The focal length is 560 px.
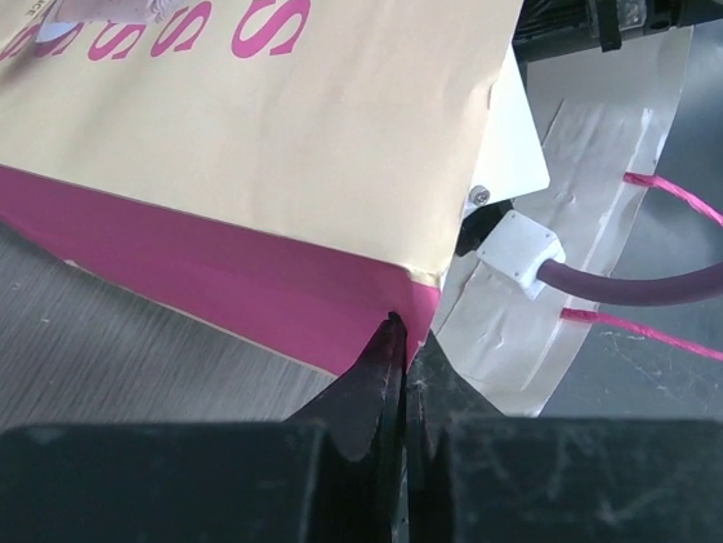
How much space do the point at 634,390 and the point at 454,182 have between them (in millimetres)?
463

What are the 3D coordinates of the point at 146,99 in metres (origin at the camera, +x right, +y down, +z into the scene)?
(-0.059, -0.047, 0.158)

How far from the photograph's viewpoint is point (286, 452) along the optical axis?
0.03 m

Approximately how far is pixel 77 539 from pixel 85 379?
322mm

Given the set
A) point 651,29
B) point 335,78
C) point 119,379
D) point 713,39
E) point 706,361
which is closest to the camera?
point 335,78

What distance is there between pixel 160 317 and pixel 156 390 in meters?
0.04

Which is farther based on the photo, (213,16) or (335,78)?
(213,16)

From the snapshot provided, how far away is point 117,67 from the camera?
173 millimetres

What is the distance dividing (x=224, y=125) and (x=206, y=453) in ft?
0.38

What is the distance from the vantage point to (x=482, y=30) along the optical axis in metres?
0.12

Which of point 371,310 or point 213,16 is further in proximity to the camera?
point 213,16

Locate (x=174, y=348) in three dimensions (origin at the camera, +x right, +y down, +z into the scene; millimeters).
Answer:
(-109, 46, 341)

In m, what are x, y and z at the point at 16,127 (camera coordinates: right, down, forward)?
(-0.109, -0.046, 0.186)

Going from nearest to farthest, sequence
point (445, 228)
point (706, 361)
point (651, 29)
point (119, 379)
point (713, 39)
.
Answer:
point (445, 228) → point (651, 29) → point (119, 379) → point (706, 361) → point (713, 39)

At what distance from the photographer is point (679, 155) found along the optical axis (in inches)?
22.13

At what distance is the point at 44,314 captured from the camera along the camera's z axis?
1.039ft

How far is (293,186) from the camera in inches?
4.82

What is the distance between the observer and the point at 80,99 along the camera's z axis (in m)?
0.17

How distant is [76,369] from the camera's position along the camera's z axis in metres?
0.32

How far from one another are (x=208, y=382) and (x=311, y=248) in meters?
0.25

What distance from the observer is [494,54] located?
0.376 feet

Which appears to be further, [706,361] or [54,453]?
[706,361]

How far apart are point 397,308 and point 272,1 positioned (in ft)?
0.29
